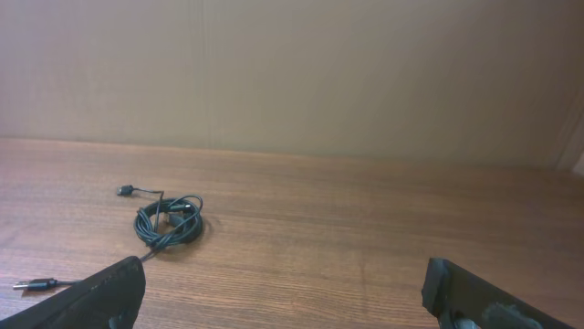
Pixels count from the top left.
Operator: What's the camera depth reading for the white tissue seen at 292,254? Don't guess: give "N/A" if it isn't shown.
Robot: N/A
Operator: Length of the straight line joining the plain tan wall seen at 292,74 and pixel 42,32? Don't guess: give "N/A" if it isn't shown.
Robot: ~0.500 meters
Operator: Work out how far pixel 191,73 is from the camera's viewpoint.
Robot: ~0.590 meters
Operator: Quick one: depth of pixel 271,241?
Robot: ~0.382 meters
